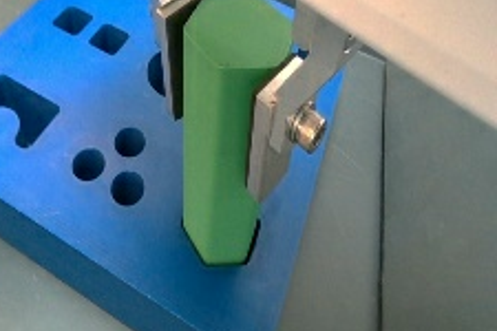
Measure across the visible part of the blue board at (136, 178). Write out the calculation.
Physical size ~ 23.5 cm
Edge pixels: (3, 34), (275, 327)
Size in pixels = sqrt((275 - 3)**2 + (327 - 34)**2) = 400 px
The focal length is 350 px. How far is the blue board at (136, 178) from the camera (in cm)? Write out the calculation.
Distance from the camera = focal length * physical size / size in pixels = 350 * 23.5 / 400 = 20.6 cm
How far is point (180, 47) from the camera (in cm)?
13.5
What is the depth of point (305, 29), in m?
0.101
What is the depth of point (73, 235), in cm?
17.8
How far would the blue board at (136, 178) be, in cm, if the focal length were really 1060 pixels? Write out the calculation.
Distance from the camera = focal length * physical size / size in pixels = 1060 * 23.5 / 400 = 62.3 cm
